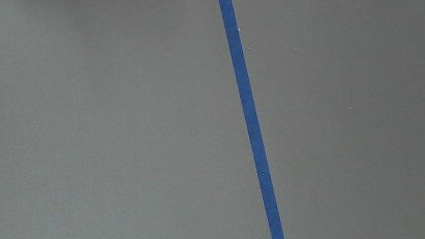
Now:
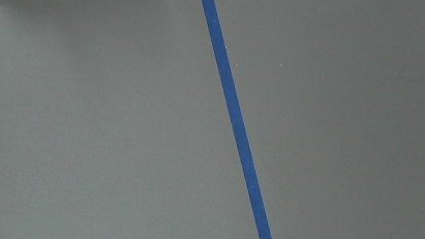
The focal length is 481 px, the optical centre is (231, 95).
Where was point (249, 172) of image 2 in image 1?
[260, 160]
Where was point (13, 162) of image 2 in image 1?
[17, 145]
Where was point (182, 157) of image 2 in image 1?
[191, 143]
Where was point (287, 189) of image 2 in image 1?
[299, 178]
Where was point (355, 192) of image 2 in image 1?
[369, 183]
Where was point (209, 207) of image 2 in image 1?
[218, 195]
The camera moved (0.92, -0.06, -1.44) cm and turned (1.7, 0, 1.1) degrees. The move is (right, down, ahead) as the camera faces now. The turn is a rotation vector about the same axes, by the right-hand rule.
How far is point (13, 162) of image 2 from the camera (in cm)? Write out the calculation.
Match in image 1: (17, 145)
Lens distortion: small
With the camera's turn undone = (17, 145) rotated by (-1.7, 0, -1.1) degrees = (17, 164)
Parallax in x = 17 - 13 = 4 px, too small to triangulate
Estimated depth ≈ 39.3 cm
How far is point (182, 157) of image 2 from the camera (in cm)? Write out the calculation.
Match in image 1: (191, 143)
Lens distortion: small
With the camera's turn undone = (191, 143) rotated by (-1.7, 0, -1.1) degrees = (192, 158)
Parallax in x = 192 - 182 = 10 px
Pixels from centre = 192 - 231 = -39 px
Depth = (focal length × move right - pixels from centre × move ahead) / parallax = (481 × 0.92 - (-39) × (-1.44)) / 10 = (442.52 - 56.16) / 10 = 386.36 / 10 = 38.6 cm
